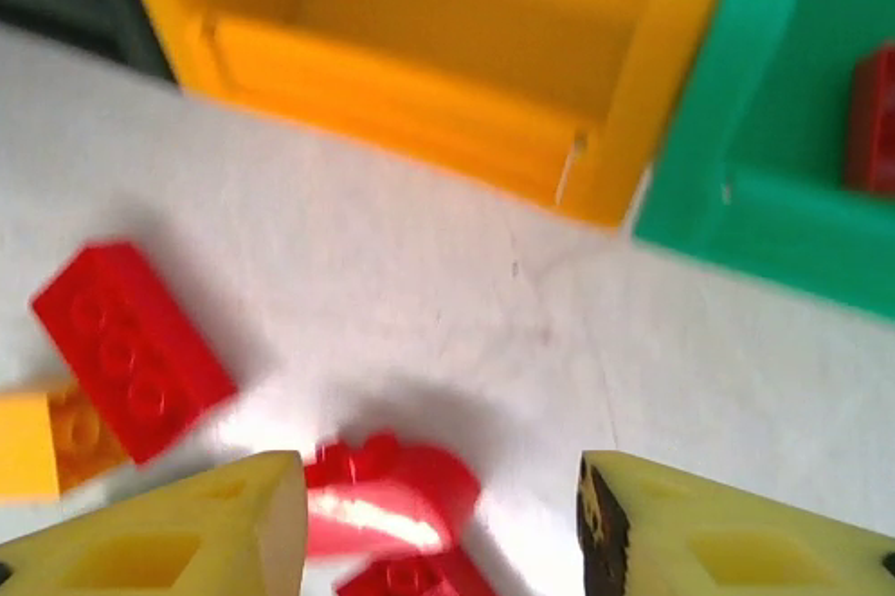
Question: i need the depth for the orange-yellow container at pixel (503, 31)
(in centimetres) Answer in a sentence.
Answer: Along the camera's viewing axis, the orange-yellow container at pixel (503, 31) is 19.4 cm out.

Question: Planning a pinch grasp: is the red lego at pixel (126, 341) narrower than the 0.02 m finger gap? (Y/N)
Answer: N

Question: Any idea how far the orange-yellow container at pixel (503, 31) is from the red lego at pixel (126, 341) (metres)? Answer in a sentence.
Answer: As the crow flies, the orange-yellow container at pixel (503, 31) to the red lego at pixel (126, 341) is 0.144 m.

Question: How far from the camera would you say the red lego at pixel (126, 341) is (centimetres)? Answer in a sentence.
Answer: The red lego at pixel (126, 341) has a depth from the camera of 21.3 cm.

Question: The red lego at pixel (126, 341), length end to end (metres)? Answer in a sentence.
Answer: The estimate for the length of the red lego at pixel (126, 341) is 0.063 m.

